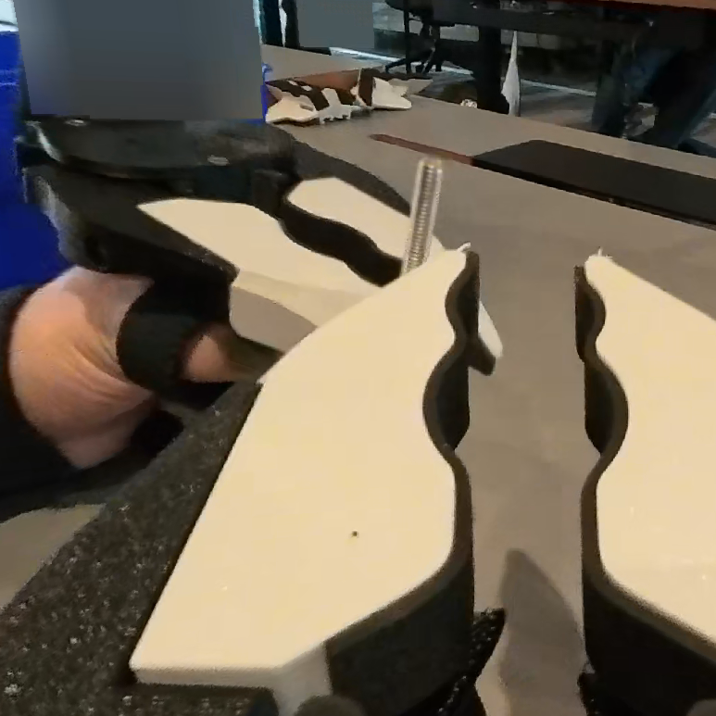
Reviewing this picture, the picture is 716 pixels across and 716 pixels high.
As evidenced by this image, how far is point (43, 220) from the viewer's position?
0.42m

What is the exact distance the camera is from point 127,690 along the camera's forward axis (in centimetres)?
6.8

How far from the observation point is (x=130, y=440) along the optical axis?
0.968ft

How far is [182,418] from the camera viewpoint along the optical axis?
0.30 meters

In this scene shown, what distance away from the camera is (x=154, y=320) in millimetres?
202

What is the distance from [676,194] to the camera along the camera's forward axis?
1.721 feet
